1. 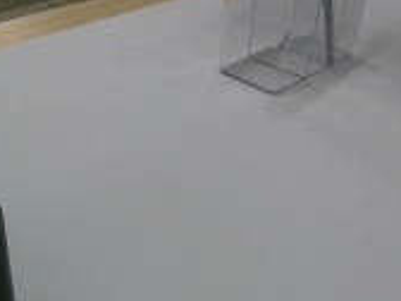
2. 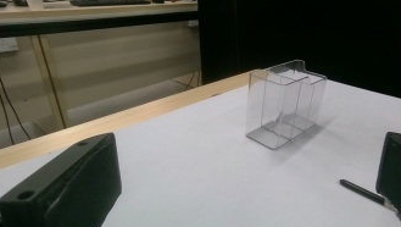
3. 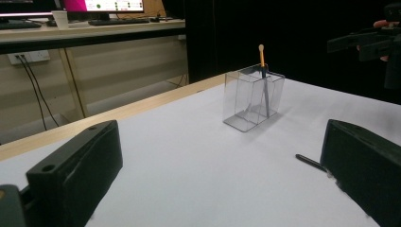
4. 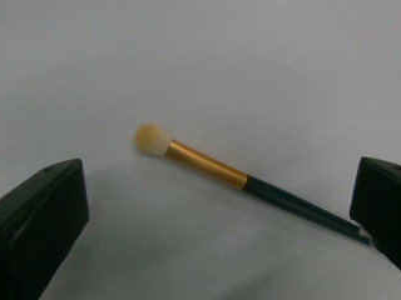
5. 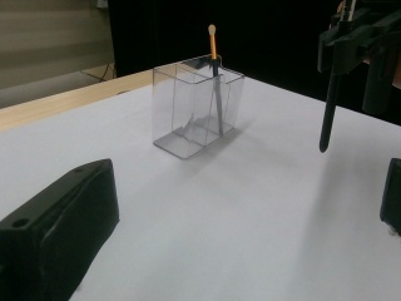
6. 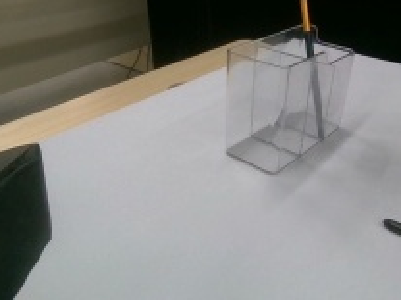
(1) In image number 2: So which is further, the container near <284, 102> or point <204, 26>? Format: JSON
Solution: {"result": "point <204, 26>"}
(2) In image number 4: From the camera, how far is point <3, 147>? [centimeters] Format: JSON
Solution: {"result_cm": 10.0}
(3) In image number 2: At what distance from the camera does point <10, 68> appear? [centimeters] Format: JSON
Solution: {"result_cm": 123.1}
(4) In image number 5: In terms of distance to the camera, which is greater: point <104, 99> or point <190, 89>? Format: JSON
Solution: {"result": "point <104, 99>"}
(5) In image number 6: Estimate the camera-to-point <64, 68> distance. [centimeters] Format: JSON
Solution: {"result_cm": 169.5}
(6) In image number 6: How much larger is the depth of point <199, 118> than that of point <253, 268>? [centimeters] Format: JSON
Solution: {"result_cm": 17.9}
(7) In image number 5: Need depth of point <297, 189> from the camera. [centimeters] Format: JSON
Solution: {"result_cm": 31.6}
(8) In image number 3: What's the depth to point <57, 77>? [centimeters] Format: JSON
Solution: {"result_cm": 123.3}
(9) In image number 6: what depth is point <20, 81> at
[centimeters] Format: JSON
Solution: {"result_cm": 156.5}
